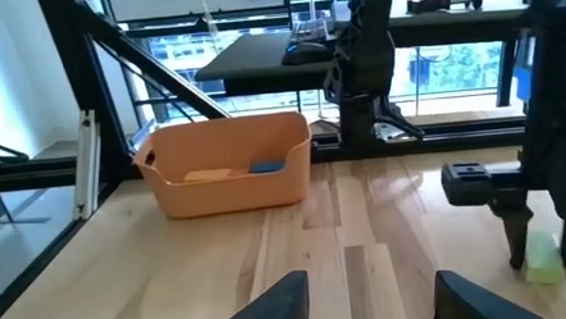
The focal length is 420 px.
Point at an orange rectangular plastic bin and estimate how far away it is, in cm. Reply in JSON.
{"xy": [208, 150], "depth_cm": 56.8}
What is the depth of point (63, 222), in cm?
51.0
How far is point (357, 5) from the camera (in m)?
0.493
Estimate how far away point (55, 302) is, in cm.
37.9
